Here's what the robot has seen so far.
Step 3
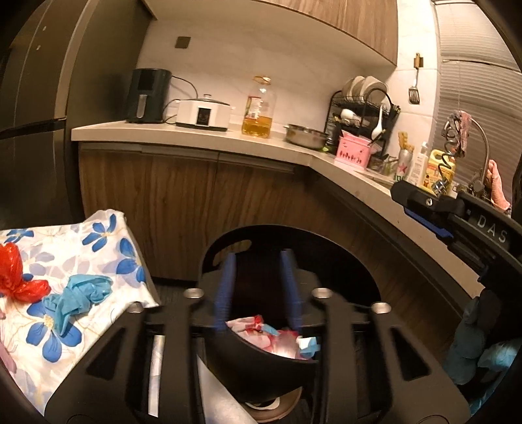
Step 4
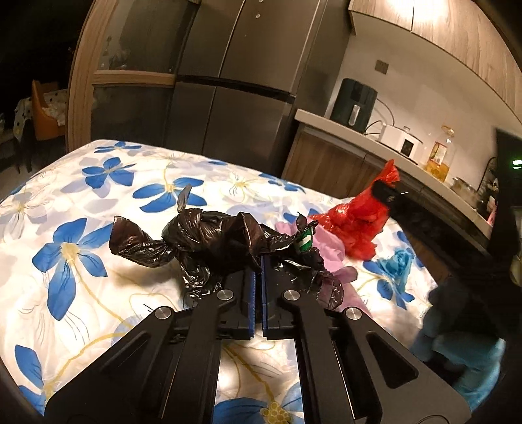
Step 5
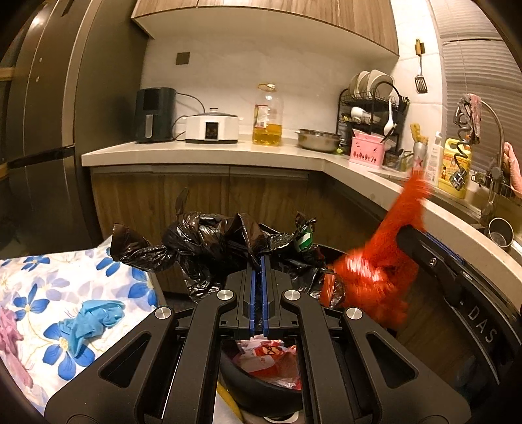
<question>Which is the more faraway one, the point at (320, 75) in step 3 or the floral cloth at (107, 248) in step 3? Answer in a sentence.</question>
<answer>Checking the point at (320, 75) in step 3 against the floral cloth at (107, 248) in step 3, the farther from the camera turns out to be the point at (320, 75) in step 3.</answer>
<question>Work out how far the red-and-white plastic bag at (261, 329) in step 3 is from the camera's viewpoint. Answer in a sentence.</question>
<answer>From the lens, the red-and-white plastic bag at (261, 329) in step 3 is about 29 centimetres away.</answer>
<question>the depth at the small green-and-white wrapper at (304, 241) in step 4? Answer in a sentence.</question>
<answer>The small green-and-white wrapper at (304, 241) in step 4 appears at a camera distance of 12 centimetres.</answer>
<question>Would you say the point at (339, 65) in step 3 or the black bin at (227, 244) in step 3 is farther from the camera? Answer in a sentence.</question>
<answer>When the point at (339, 65) in step 3 and the black bin at (227, 244) in step 3 are compared by camera distance, the farther is the point at (339, 65) in step 3.</answer>
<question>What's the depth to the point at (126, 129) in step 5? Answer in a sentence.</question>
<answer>From the lens, the point at (126, 129) in step 5 is about 88 centimetres away.</answer>
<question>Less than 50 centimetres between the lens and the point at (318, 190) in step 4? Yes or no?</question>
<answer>no</answer>
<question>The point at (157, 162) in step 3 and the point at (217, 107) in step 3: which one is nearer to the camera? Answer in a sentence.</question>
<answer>Of the point at (157, 162) in step 3 and the point at (217, 107) in step 3, the camera is closer to the point at (157, 162) in step 3.</answer>
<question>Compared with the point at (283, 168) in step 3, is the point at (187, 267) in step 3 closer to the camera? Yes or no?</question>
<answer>no</answer>
